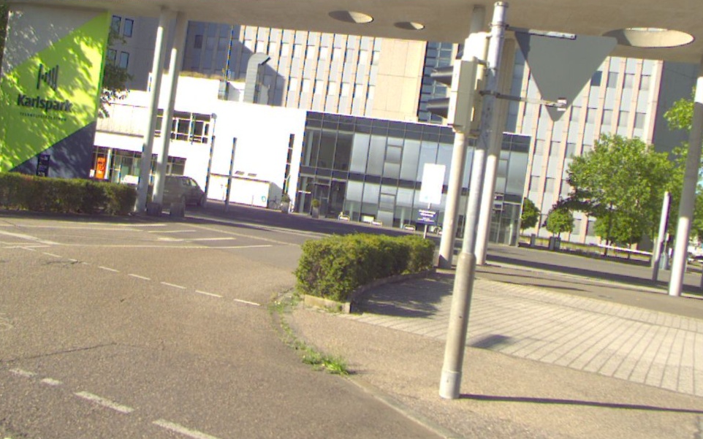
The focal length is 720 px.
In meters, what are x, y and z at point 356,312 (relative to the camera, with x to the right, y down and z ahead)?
(0.05, 1.33, 10.90)

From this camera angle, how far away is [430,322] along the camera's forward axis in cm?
1107

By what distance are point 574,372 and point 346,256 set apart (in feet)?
12.7

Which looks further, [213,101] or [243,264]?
[213,101]

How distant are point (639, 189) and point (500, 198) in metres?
11.6

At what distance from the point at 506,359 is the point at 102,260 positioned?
761cm

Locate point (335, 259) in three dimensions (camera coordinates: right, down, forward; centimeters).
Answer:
(-26, 58, 1094)

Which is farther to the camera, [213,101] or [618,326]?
[213,101]

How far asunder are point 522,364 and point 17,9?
1124 inches

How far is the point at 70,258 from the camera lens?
12.3 m

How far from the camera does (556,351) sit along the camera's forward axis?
10075 mm

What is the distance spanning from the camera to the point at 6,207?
65.2 feet

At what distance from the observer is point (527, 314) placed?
1467cm

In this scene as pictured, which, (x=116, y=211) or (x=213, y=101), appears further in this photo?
(x=213, y=101)

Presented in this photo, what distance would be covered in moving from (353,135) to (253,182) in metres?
8.67

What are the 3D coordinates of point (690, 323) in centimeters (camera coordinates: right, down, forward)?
(783, 232, 1821)

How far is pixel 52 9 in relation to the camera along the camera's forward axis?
29255mm

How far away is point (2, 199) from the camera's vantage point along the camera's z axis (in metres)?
19.7

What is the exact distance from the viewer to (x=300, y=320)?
9.59 meters

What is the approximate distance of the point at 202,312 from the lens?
9.06 m

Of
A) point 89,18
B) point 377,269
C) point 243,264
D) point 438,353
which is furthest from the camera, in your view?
point 89,18

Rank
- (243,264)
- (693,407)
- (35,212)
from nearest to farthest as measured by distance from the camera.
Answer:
(693,407) < (243,264) < (35,212)

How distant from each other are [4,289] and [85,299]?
98 centimetres
